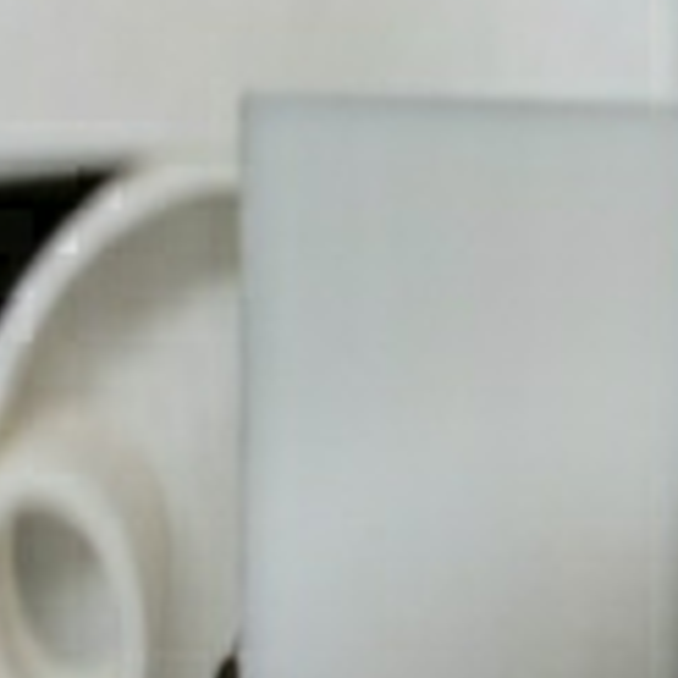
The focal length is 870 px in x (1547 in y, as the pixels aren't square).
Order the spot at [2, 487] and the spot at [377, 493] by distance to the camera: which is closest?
spot at [377, 493]
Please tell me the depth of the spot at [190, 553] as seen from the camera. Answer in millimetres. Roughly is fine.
160
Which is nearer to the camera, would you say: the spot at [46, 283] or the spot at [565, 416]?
spot at [565, 416]
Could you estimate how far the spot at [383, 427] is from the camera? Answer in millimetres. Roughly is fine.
101
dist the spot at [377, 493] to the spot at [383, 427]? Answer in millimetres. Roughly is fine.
4
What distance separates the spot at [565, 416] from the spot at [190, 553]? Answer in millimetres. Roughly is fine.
81
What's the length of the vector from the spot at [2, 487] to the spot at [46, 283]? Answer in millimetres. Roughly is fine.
20
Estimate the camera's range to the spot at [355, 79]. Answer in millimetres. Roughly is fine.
128
